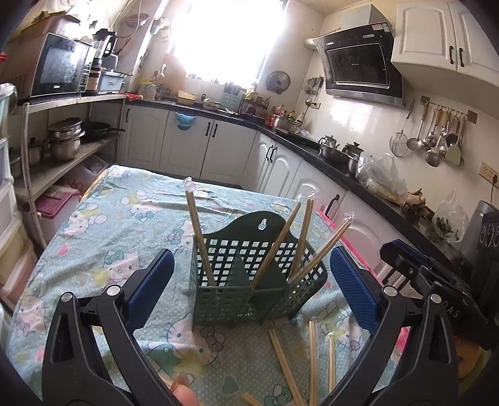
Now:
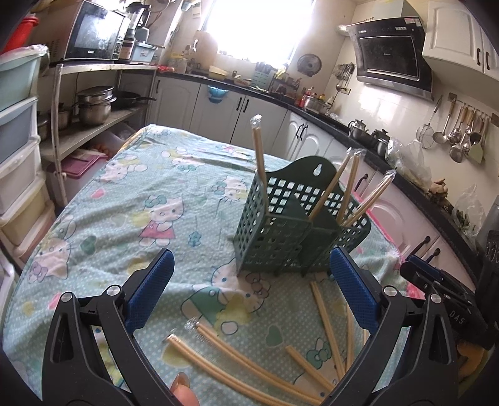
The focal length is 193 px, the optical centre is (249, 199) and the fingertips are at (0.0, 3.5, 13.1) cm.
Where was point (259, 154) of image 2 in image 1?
[194, 218]
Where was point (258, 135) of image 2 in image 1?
[190, 199]
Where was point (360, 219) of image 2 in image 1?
[316, 268]
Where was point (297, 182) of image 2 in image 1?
[241, 239]
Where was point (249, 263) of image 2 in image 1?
[200, 320]
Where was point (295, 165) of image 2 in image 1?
[237, 223]
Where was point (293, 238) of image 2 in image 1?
[237, 300]
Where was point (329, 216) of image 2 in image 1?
[278, 271]
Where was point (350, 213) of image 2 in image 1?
[305, 261]
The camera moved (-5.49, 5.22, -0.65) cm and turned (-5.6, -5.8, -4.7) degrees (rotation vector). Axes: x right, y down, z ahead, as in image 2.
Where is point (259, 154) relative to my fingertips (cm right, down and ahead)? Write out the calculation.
Match in image 1: (194, 218)
Lens distortion: small
Corrected for the turn = (194, 218) rotated by (5.6, 5.8, 4.7) degrees = (214, 195)
Shift in x = 214 - 259 = -45 px
Pixels from centre = 214 - 249 = -35 px
Depth = (focal length * move right - pixels from centre * move ahead) / shift = (193 * (-5.49) - (-35) * (-0.65)) / (-45) = (-1059.57 - 22.75) / (-45) = -1082.32 / (-45) = 24.1 cm
Right of the camera = (x - centre x) * depth / focal length = (259 - 249) * 24.1 / 193 = 1.2 cm
Down from the camera = (y - centre y) * depth / focal length = (154 - 199) * 24.1 / 193 = -5.6 cm
Offset = (right, down, depth) - fingertips = (1.2, -5.6, 24.1) - (0.0, 3.5, 13.1) = (1.2, -9.1, 11.0) cm
Between the fingers? no
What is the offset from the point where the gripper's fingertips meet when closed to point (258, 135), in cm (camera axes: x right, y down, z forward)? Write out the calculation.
Match in image 1: (190, 199)
Lens distortion: small
Corrected for the turn = (190, 199) rotated by (5.6, 5.8, 4.7) degrees = (211, 176)
Shift in x = 211 - 258 = -47 px
Pixels from centre = 211 - 249 = -38 px
Depth = (focal length * move right - pixels from centre * move ahead) / shift = (193 * (-5.49) - (-38) * (-0.65)) / (-47) = (-1059.57 - 24.7) / (-47) = -1084.27 / (-47) = 23.1 cm
Right of the camera: about 1.1 cm
Down from the camera: about -7.9 cm
Offset = (right, down, depth) - fingertips = (1.1, -7.9, 23.1) - (0.0, 3.5, 13.1) = (1.1, -11.4, 10.0) cm
Between the fingers? no
